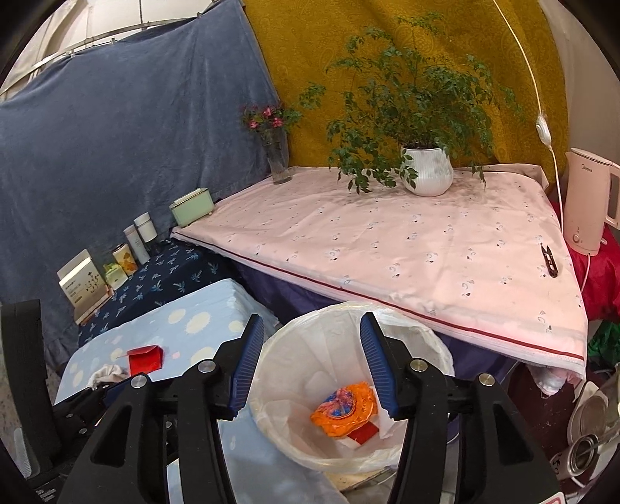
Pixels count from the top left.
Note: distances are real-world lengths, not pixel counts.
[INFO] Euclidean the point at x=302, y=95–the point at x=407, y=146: 0.330 m
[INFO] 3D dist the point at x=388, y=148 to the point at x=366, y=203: 0.184 m
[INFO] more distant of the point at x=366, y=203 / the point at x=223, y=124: the point at x=223, y=124
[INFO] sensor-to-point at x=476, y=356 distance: 0.278 m
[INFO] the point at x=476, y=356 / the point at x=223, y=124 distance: 1.310 m
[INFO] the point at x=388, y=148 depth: 0.622 m
